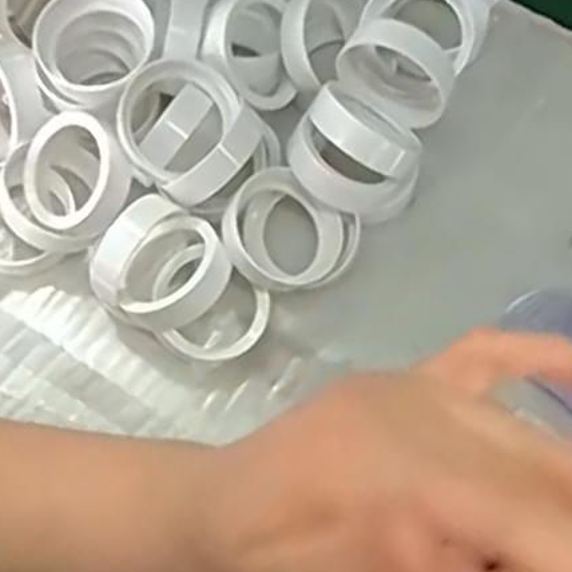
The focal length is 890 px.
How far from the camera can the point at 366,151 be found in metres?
0.40

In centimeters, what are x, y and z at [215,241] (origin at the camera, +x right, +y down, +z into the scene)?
(-3.0, -1.9, 39.0)

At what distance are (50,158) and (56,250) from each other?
0.143ft

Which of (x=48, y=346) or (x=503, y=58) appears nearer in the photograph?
(x=48, y=346)

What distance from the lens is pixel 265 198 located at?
0.42 meters

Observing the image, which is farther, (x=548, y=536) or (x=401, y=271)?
(x=401, y=271)

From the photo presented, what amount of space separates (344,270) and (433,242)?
4.6cm

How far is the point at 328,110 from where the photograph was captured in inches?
15.87

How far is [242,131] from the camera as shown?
38.5 cm

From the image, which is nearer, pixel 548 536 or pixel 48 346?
pixel 548 536

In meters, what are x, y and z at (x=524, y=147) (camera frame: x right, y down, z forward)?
(0.118, -0.068, 0.443)

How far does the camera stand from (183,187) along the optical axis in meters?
0.39

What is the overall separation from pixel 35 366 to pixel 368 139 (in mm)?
183

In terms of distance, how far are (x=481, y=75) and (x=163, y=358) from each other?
0.21 meters

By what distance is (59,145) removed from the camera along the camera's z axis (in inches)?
16.55

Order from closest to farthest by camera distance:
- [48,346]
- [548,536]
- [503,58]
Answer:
[548,536], [48,346], [503,58]

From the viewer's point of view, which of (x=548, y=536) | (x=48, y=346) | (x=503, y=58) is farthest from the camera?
(x=503, y=58)

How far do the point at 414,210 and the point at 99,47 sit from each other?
0.566 feet

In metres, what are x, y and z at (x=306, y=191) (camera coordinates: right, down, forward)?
(0.010, -0.042, 0.407)

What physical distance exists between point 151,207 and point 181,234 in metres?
0.03

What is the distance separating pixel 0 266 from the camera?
0.42 metres

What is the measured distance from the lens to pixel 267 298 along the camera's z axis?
0.41 metres

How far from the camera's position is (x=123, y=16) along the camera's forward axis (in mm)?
426
